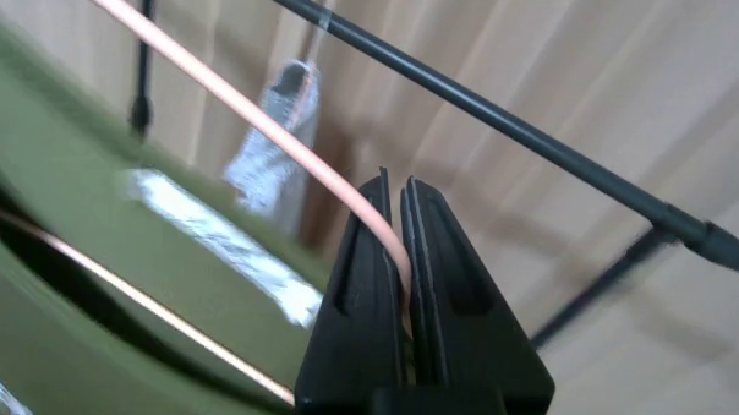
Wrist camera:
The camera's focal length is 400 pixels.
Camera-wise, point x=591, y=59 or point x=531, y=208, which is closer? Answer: Of point x=591, y=59 and point x=531, y=208, the camera is closer to point x=591, y=59.
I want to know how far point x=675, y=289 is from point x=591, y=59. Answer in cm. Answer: Straight-line distance, point x=675, y=289 to point x=591, y=59: 43.6 centimeters.
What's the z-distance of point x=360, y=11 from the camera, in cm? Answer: The depth of point x=360, y=11 is 67.0 centimeters.
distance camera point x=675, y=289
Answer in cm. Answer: Point x=675, y=289 is at a depth of 68.8 centimeters.
